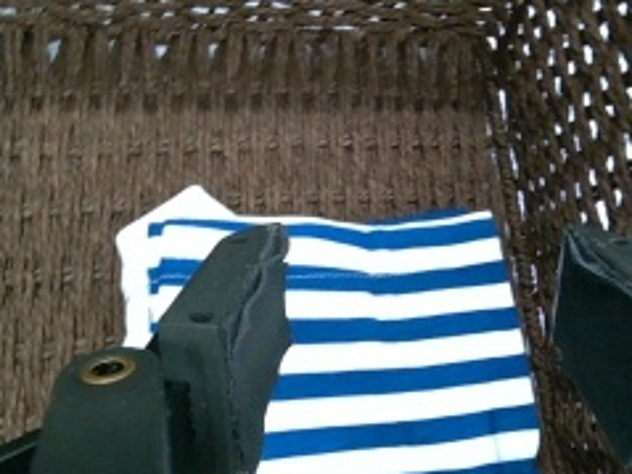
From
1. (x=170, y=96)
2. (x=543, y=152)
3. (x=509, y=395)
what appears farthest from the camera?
(x=170, y=96)

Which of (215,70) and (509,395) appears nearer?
(509,395)

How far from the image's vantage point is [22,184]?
23.2 cm

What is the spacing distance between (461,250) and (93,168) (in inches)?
5.78

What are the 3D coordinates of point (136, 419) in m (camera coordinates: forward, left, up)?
(0.065, 0.020, -0.020)

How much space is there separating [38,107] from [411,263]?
16.1cm

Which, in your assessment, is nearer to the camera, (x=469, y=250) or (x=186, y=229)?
(x=186, y=229)

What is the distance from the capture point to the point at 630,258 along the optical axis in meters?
0.09

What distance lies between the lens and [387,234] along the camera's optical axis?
0.22m

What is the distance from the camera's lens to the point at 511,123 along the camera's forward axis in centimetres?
24.9

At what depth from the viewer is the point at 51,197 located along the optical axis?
0.760 ft

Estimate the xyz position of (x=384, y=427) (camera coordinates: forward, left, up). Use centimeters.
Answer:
(18.9, -2.3, -6.4)

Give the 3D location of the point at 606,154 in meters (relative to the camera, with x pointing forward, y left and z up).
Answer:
(0.179, -0.095, 0.027)

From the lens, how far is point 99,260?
226 millimetres

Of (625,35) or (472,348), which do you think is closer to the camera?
(625,35)

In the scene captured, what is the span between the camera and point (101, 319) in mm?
217

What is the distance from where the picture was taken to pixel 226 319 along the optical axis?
0.08 metres

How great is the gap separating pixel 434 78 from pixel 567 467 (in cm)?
17.8

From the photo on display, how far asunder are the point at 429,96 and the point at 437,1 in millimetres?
40

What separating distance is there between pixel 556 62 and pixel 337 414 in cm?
15.0

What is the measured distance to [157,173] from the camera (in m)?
0.24

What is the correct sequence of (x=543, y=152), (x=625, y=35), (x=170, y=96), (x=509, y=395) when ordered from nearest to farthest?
(x=625, y=35) < (x=509, y=395) < (x=543, y=152) < (x=170, y=96)
